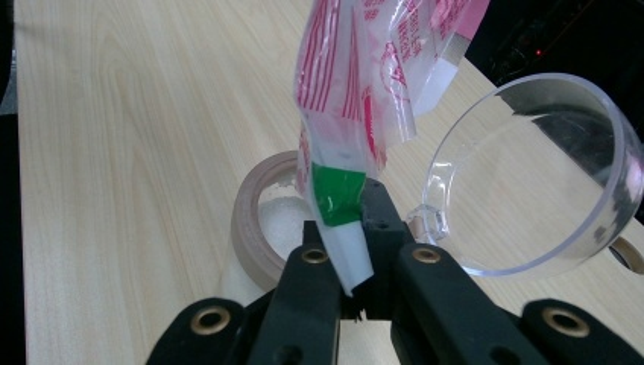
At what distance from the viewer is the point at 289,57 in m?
0.398

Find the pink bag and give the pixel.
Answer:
(363, 84)

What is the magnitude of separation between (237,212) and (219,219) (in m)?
0.105

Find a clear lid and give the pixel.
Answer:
(532, 175)

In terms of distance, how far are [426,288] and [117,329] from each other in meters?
0.187

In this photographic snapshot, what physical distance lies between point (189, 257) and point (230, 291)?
0.116 feet

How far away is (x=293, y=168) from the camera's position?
0.171m

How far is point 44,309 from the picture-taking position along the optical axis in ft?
0.578

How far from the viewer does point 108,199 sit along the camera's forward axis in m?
0.223

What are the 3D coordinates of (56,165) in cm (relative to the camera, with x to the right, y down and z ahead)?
(-18.3, -1.3, 22.7)

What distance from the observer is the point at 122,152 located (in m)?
0.248

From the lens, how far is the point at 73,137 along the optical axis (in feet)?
0.798

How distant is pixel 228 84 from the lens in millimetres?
333

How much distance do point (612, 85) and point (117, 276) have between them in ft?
7.067

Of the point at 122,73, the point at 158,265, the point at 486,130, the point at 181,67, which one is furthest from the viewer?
the point at 181,67

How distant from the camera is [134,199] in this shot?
229 millimetres

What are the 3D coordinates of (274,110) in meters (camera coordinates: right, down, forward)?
(-0.047, -0.073, 0.331)

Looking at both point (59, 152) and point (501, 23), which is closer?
point (59, 152)

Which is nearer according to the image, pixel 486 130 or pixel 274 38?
pixel 486 130
